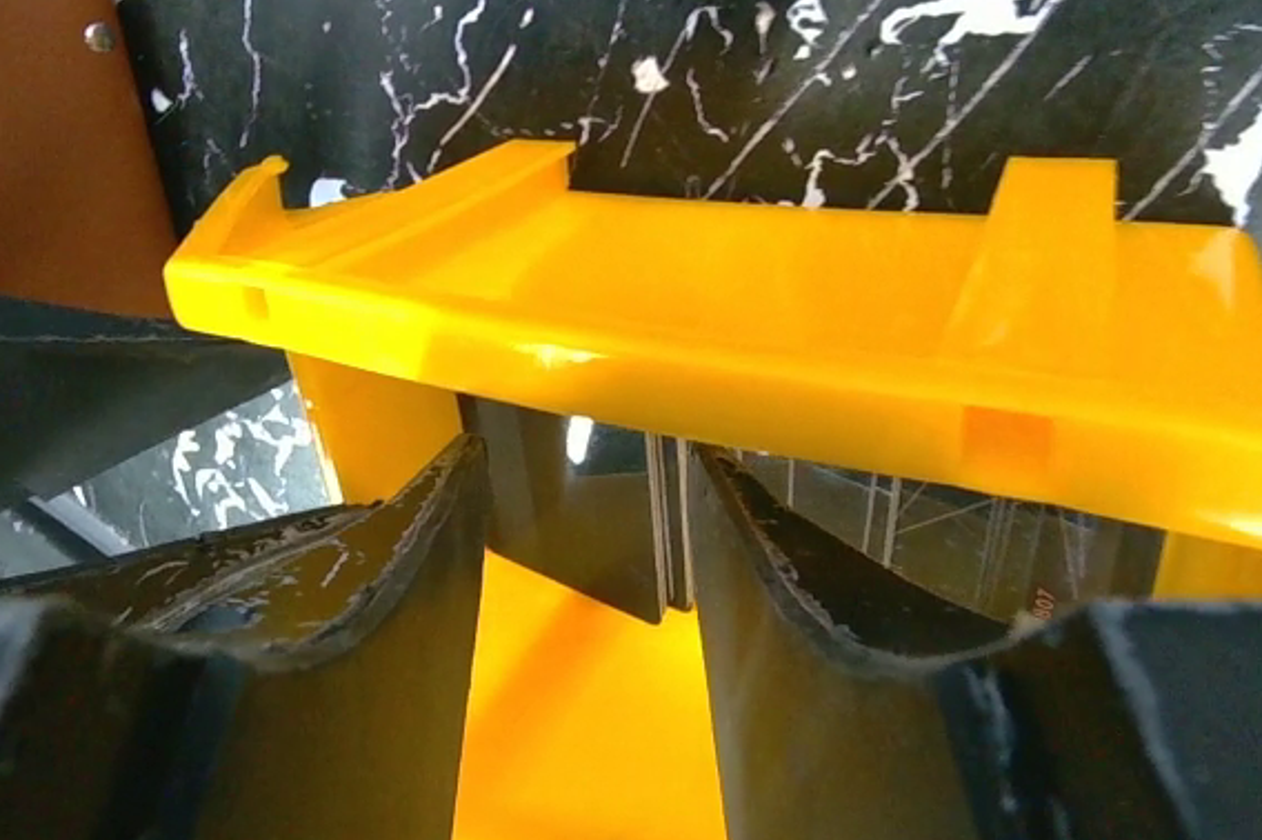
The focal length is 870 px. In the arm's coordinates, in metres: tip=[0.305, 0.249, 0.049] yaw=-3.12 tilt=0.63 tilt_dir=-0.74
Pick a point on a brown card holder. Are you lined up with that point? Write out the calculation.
Brown card holder: at (16, 152)
Spot straight below the gripper: (676, 369)
Error right in the image: about -0.154 m
Error up in the image: about 0.036 m
Image right, in the arm's axes = (cos(yaw), sin(yaw)) = (cos(-3.12), sin(-3.12)) = (-1.000, -0.022)
Image up, in the arm's axes = (-sin(yaw), cos(yaw)) = (0.022, -1.000)
Move = error right * image right + error up * image up = -0.154 * (-1.000, -0.022) + 0.036 * (0.022, -1.000) = (0.155, -0.033) m
Target = tip + move = (0.305, 0.249) + (0.155, -0.033) = (0.460, 0.216) m
Length of the move = sqrt(0.155^2 + (-0.033)^2) = 0.158 m
Lined up (within 0.02 m)? 0.158 >= 0.02, so no
